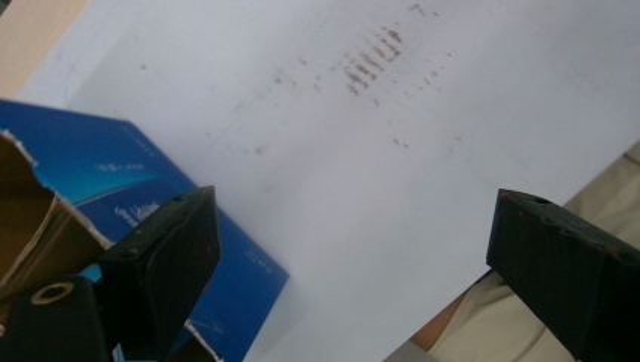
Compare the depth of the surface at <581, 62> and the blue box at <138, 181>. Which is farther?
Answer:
Looks like the surface at <581, 62>.
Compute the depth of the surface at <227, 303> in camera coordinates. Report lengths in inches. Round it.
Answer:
That's 10 in.
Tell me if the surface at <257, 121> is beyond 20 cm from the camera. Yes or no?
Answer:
yes
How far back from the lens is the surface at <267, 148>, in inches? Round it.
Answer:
It's about 14 in away.
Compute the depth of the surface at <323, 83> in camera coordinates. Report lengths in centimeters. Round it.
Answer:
I'd estimate 34 cm.
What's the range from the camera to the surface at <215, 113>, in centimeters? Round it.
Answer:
About 35 cm.
